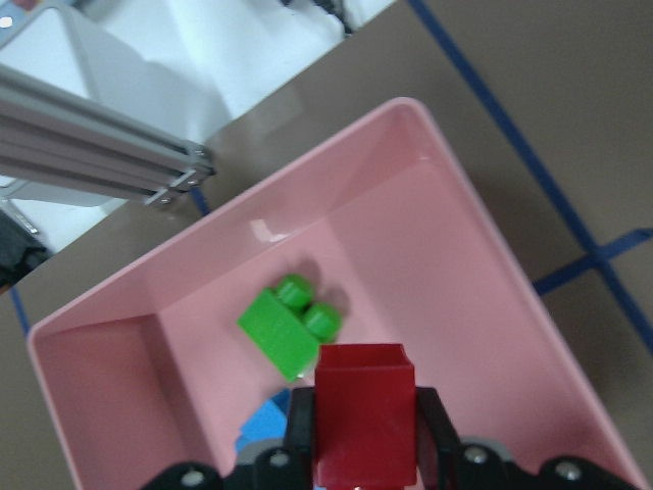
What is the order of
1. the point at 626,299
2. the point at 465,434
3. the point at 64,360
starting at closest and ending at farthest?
the point at 626,299 → the point at 465,434 → the point at 64,360

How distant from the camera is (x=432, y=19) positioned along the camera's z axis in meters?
0.357

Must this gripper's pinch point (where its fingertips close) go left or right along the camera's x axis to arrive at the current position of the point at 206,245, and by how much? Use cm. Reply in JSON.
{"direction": "left", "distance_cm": 9.6}

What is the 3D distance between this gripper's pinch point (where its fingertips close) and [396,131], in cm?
18.1

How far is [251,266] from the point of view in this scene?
39.5 centimetres

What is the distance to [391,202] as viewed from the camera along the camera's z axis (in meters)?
0.358

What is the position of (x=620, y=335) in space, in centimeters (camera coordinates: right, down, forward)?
(18.9, 5.8, 30.6)

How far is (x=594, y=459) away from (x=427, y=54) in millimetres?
299

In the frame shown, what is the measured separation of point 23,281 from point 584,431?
51.7 cm

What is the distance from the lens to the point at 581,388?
22.0 centimetres

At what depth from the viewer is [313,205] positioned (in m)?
0.344

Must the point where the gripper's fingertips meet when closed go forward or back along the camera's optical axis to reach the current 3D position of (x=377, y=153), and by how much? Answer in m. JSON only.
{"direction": "forward", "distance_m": 0.145}

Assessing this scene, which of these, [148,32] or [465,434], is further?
[148,32]

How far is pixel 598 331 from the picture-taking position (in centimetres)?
31.0

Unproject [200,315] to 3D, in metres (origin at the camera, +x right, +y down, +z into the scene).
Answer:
(-0.110, 0.061, 0.408)

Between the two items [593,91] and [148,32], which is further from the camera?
[148,32]

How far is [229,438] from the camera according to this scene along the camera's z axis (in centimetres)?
39.4

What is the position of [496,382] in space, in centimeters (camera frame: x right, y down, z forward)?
(11.6, 9.5, 32.7)

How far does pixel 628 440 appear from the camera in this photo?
0.301m

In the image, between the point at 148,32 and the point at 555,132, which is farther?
the point at 148,32

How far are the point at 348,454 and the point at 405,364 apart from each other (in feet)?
0.099

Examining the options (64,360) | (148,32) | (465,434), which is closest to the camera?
(465,434)

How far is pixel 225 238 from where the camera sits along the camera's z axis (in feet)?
1.084

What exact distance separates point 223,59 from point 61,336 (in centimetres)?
31.1

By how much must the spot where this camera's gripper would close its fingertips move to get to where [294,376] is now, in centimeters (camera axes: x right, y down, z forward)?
(-3.6, 3.7, 18.1)

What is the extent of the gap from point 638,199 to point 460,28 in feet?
0.564

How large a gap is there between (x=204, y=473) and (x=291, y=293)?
0.244 m
